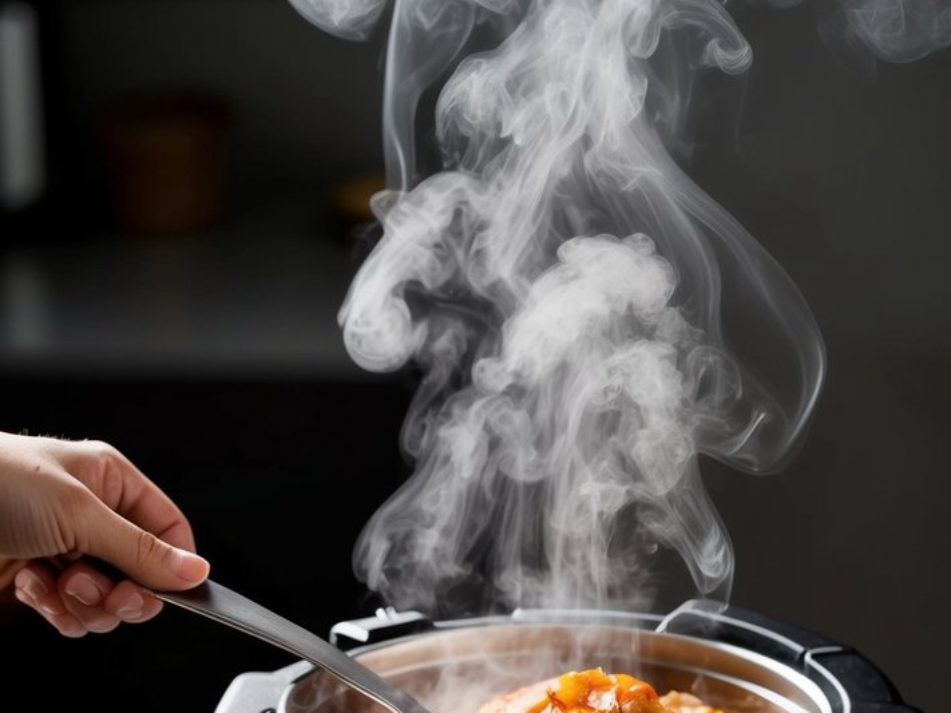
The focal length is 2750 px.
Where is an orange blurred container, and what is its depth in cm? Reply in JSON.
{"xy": [166, 159], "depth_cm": 227.1}
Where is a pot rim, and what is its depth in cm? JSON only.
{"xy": [557, 637], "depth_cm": 121.4}
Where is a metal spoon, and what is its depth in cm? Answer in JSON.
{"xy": [309, 646], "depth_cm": 109.0}
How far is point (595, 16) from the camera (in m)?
1.387
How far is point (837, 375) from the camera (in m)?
2.023
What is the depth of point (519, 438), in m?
1.363
